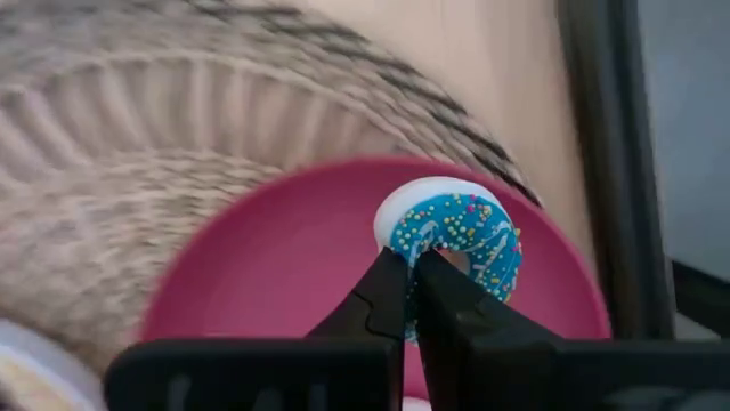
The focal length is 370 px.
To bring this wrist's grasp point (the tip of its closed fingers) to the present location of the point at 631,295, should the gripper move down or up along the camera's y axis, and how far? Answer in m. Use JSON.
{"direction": "down", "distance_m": 0.025}

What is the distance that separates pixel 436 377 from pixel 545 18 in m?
0.157

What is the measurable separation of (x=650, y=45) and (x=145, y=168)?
0.229 meters

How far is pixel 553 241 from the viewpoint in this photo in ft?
0.492

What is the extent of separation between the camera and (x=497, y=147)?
0.165 m

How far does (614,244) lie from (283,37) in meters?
0.174

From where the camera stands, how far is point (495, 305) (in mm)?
68

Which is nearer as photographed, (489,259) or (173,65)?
(489,259)

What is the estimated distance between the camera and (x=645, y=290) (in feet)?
0.567

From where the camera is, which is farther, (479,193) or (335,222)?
(335,222)

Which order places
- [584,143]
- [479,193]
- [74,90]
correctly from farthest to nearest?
[584,143]
[74,90]
[479,193]

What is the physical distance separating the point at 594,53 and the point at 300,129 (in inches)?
4.96

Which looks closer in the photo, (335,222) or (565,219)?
(335,222)

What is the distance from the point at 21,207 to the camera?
0.502 feet

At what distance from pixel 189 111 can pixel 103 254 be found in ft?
0.241

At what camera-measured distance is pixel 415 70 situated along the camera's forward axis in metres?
0.157

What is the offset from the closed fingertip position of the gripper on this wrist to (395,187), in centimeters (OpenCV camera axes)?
(0.2, -2.5, 3.6)

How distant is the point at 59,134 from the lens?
0.150m

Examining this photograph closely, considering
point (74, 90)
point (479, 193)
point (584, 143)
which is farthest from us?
point (584, 143)

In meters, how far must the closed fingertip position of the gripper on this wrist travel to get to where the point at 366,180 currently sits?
0.044

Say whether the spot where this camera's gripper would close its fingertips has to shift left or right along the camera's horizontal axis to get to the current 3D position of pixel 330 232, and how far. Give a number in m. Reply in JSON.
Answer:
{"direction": "left", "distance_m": 0.024}

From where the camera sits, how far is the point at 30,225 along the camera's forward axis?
0.154m

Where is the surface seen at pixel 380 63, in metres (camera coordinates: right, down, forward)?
(0.007, -0.058, 0.152)

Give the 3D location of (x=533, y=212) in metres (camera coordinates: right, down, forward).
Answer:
(0.067, 0.003, 0.145)

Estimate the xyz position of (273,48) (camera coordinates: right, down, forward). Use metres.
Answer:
(-0.036, -0.063, 0.148)

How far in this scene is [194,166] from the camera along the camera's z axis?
0.155 m

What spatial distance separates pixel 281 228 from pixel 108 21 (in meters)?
0.103
